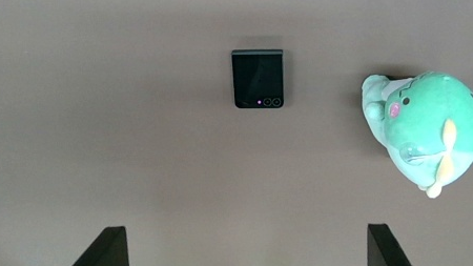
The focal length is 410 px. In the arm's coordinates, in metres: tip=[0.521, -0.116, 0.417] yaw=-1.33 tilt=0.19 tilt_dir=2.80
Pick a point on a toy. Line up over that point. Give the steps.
Toy: pixel (425, 117)
Spot straight below the gripper: (294, 47)
Error right in the picture: about 0.138 m
Error up in the picture: about -0.040 m
Picture right, in the arm's axes = (cos(yaw), sin(yaw)) = (cos(-1.33), sin(-1.33)) = (0.238, -0.971)
Picture up, in the arm's axes = (-sin(yaw), cos(yaw)) = (0.971, 0.238)
Move = error right * picture right + error up * picture up = 0.138 * (0.238, -0.971) + (-0.040) * (0.971, 0.238) = (-0.006, -0.144) m
Target = tip + move = (0.521, -0.116) + (-0.006, -0.144) = (0.515, -0.260) m
Distance to move = sqrt((-0.006)^2 + (-0.144)^2) = 0.144 m
Lined up to begin with (within 0.02 m)? 0.144 >= 0.02, so no
